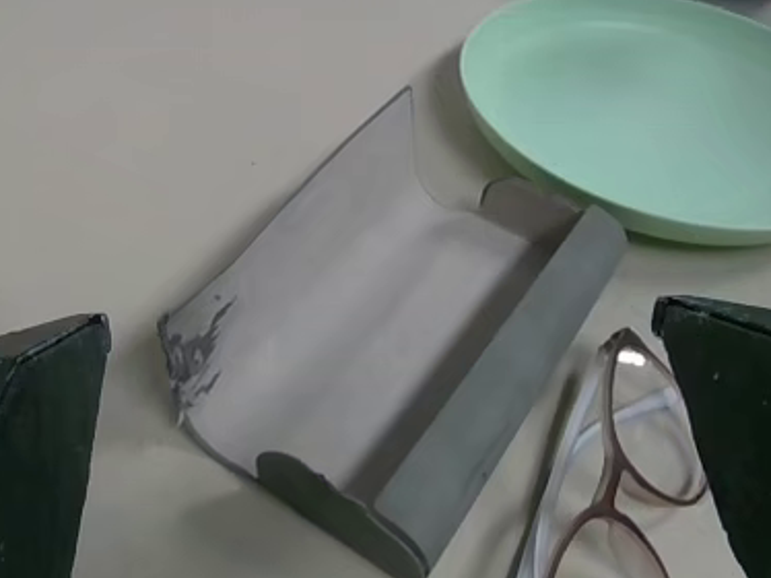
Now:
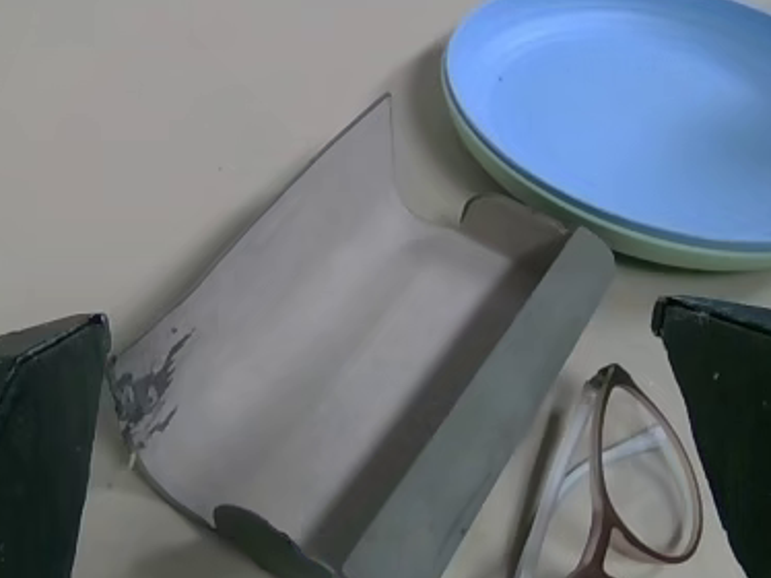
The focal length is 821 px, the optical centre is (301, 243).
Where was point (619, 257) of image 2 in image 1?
[630, 233]
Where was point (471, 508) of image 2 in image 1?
[492, 455]
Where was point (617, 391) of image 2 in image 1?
[628, 353]
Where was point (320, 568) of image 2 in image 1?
[354, 505]
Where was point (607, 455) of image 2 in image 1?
[619, 412]
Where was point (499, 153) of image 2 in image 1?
[515, 141]
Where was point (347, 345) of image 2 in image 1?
[375, 316]
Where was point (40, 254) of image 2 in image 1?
[90, 239]
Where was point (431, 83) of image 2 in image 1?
[450, 80]
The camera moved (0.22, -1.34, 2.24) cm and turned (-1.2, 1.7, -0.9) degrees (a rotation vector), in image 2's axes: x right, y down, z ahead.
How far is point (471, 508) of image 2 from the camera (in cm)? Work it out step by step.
Same point in image 1: (492, 455)
Lens distortion: small
With the camera's turn undone = (492, 455) rotated by (1.2, -1.7, 0.9) degrees = (462, 438)
Parallax in y = 438 - 508 = -70 px
Pixels from centre = 438 - 243 = 195 px
Depth = (focal length × move down - pixels from centre × move ahead) / parallax = (821 × (-1.34) - 195 × 2.24) / (-70) = (-1100.14 - 436.8) / (-70) = -1536.94 / (-70) = 22.0 cm
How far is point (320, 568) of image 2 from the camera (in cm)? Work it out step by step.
Same point in image 1: (354, 505)
Lens distortion: small
With the camera's turn undone = (354, 505) rotated by (1.2, -1.7, 0.9) degrees = (325, 486)
Parallax in y = 486 - 568 = -82 px
Pixels from centre = 486 - 243 = 243 px
Depth = (focal length × move down - pixels from centre × move ahead) / parallax = (821 × (-1.34) - 243 × 2.24) / (-82) = (-1100.14 - 544.32) / (-82) = -1644.46 / (-82) = 20.1 cm
